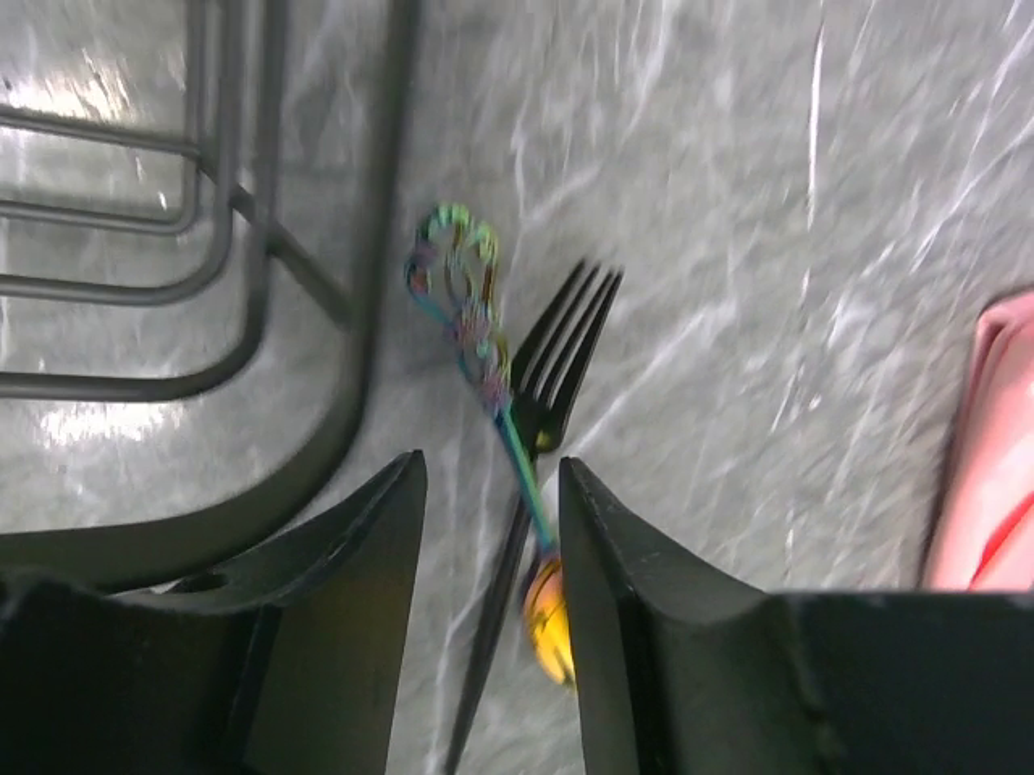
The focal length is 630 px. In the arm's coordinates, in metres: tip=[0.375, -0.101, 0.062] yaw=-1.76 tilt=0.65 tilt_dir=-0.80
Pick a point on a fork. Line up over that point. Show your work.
Fork: at (551, 362)
Spot straight below the gripper: (429, 393)
Offset right in the picture ≈ 0.040 m
Offset up in the picture ≈ 0.007 m
Picture right, in the arm's axes = (cos(yaw), sin(yaw)) = (cos(-1.76), sin(-1.76)) = (-0.188, -0.982)
Picture up, in the arm's axes = (-sin(yaw), cos(yaw)) = (0.982, -0.188)
Move = offset right × picture right + offset up × picture up = 0.040 × (-0.188, -0.982) + 0.007 × (0.982, -0.188) = (-0.001, -0.041) m
Target = tip + move = (0.375, -0.101) + (-0.001, -0.041) = (0.374, -0.142) m
Distance to move = √((-0.001)² + (-0.041)²) = 0.041 m
Lined up before moving (within 0.02 m)? 0.041 ≥ 0.02, so no
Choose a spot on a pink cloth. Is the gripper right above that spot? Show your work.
Pink cloth: at (981, 549)
Spot straight below the gripper: (429, 393)
Offset right in the picture ≈ 0.288 m
Offset up in the picture ≈ -0.122 m
Picture right, in the arm's axes = (cos(yaw), sin(yaw)) = (cos(-1.76), sin(-1.76)) = (-0.188, -0.982)
Picture up, in the arm's axes = (-sin(yaw), cos(yaw)) = (0.982, -0.188)
Move = offset right × picture right + offset up × picture up = 0.288 × (-0.188, -0.982) + (-0.122) × (0.982, -0.188) = (-0.174, -0.260) m
Target = tip + move = (0.375, -0.101) + (-0.174, -0.260) = (0.201, -0.361) m
Distance to move = √((-0.174)² + (-0.260)²) = 0.313 m
Lined up (within 0.02 m)? 0.313 ≥ 0.02, so no
